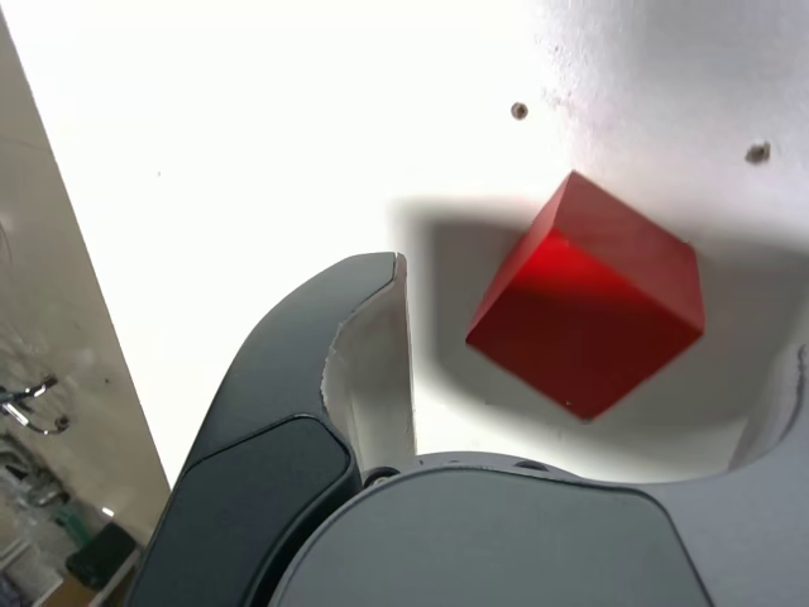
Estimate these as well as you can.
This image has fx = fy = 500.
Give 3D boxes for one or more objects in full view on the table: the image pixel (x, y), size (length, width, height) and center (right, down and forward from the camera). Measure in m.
1. red cube: [596, 299], [0.042, 0.040, 0.043], [0.048, -0.005, 0.134] m

